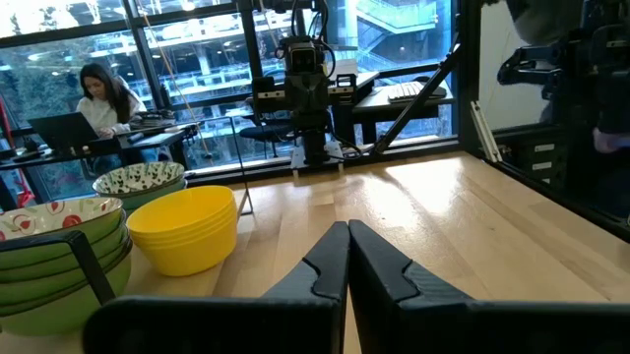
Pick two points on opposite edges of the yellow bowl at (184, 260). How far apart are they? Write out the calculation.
Physical size ~ 9.6 cm
Edges: (151, 263), (235, 241)
Size in pixels = sqrt((235 - 151)**2 + (263 - 241)**2) = 87 px
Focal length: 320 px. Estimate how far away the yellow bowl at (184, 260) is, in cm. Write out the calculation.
Depth = focal length * physical size / size in pixels = 320 * 9.6 / 87 = 35.3 cm
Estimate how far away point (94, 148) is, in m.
1.943
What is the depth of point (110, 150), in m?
1.936
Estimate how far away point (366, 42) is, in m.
3.064
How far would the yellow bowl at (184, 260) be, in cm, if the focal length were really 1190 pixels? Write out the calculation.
Depth = focal length * physical size / size in pixels = 1190 * 9.6 / 87 = 131.3 cm
